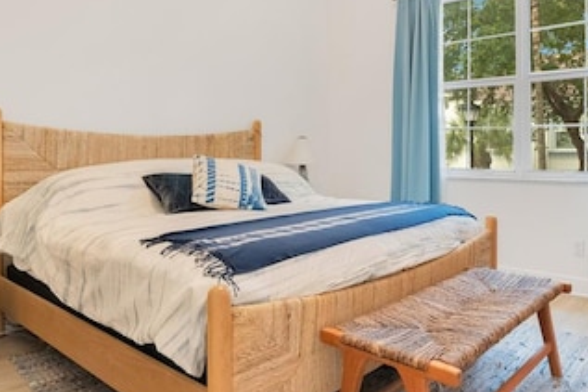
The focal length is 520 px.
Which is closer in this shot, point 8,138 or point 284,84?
point 8,138

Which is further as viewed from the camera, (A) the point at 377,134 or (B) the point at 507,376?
(A) the point at 377,134

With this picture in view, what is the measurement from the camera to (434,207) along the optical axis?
279 cm

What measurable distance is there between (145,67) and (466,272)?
7.92 ft

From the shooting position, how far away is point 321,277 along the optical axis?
1.74 meters

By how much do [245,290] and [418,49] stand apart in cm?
301

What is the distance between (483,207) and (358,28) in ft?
6.24

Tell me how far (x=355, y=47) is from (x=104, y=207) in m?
2.79

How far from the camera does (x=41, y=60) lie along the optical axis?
3006mm

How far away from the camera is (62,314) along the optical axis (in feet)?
7.24

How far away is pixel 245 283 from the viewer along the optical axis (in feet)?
5.15

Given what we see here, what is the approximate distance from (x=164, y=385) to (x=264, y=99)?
9.62 ft

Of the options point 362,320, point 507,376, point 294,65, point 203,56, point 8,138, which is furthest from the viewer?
point 294,65

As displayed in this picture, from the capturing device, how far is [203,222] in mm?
2356

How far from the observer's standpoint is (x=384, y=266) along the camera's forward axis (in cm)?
195

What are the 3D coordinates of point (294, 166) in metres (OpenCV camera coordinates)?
(0.01, -0.27, 4.41)

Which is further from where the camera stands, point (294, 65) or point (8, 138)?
point (294, 65)

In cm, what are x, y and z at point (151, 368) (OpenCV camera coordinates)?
(-43, 52, 168)

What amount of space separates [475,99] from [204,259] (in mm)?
2998

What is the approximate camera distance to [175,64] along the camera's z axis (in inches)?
142

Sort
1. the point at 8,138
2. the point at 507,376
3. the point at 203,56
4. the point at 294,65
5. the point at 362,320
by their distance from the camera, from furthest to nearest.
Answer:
the point at 294,65, the point at 203,56, the point at 8,138, the point at 507,376, the point at 362,320

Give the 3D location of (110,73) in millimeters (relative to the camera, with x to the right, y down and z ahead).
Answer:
(-1145, -783, 3290)

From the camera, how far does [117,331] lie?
1.84m
